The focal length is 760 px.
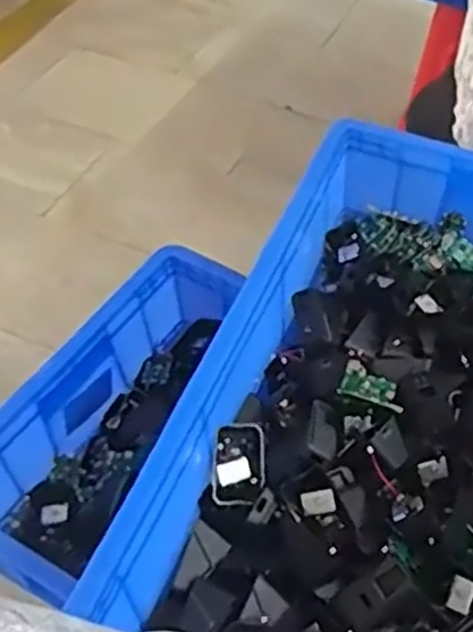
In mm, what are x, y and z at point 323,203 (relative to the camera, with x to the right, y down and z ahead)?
(99, -123, 841)

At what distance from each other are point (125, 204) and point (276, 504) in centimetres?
130.0

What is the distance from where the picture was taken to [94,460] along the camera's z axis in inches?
34.66

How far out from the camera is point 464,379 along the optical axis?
0.757m

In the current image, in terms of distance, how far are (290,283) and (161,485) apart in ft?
0.882

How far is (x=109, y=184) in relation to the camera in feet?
6.150

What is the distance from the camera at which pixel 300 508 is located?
0.665m

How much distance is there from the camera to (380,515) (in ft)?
2.173

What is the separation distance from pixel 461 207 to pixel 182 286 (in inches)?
13.94

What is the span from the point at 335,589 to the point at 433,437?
0.577ft

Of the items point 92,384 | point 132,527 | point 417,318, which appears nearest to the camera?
point 132,527

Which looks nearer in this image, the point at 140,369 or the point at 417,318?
the point at 417,318

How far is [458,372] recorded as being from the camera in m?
0.765

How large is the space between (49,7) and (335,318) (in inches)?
74.42

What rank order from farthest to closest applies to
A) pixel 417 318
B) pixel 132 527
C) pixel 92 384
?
pixel 92 384 > pixel 417 318 > pixel 132 527

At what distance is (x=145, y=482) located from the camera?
593 millimetres

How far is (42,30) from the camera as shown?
7.322ft

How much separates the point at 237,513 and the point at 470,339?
1.039 feet

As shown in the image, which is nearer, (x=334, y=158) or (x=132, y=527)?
(x=132, y=527)

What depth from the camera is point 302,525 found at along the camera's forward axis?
0.662m

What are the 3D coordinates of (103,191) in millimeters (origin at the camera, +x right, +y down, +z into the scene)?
(-297, -289, 1867)

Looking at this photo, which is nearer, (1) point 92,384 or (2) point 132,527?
(2) point 132,527

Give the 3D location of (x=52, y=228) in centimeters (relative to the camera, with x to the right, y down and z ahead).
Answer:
(-39.8, -19.2, 180.6)
